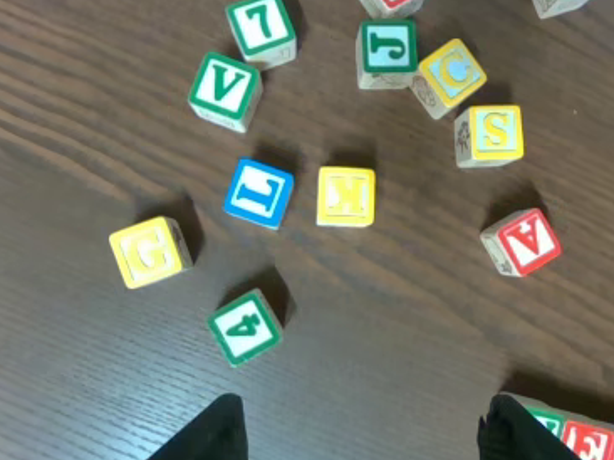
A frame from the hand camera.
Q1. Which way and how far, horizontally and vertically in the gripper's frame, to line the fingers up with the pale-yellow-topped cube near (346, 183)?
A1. 0.7 centimetres to the left / 3.3 centimetres down

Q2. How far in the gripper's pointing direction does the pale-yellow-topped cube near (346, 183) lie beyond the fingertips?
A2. 20.4 centimetres

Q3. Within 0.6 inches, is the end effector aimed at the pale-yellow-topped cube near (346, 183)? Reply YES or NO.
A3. NO

